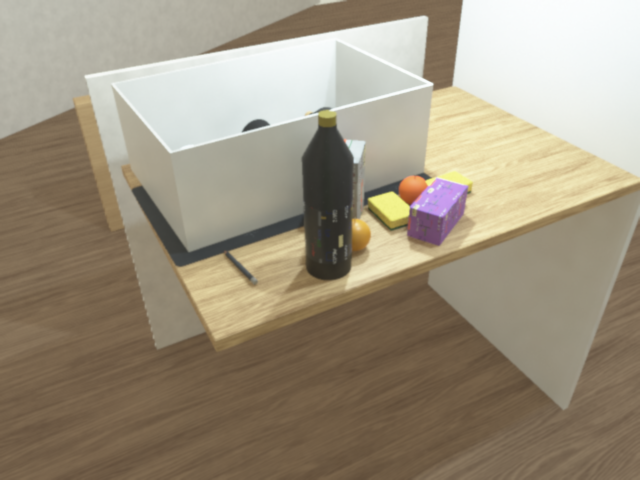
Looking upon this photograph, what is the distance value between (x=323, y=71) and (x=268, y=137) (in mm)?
540

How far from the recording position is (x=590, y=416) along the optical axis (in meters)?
1.809

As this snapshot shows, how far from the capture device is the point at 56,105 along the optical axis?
12.321ft

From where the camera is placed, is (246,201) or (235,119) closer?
(246,201)

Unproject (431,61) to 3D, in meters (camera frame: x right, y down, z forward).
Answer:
(0.877, -1.405, 4.506)

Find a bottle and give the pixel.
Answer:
[328, 201]

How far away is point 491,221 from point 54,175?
2.647m

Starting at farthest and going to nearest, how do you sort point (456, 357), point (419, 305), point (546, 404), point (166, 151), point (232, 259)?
point (419, 305) → point (456, 357) → point (546, 404) → point (232, 259) → point (166, 151)

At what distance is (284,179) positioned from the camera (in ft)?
3.857

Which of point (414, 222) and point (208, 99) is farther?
point (208, 99)

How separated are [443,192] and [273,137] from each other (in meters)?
0.365

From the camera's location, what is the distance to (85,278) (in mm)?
2402

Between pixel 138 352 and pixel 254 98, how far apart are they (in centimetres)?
107.2

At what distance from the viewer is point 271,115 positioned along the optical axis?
1548mm

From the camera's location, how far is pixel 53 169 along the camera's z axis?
317.4cm

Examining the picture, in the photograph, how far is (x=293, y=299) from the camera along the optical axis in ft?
3.359

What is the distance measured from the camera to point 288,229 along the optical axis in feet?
3.938

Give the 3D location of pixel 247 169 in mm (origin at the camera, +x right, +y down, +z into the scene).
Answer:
(-141, -137, 1116)

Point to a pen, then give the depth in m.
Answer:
(241, 268), 1.082 m
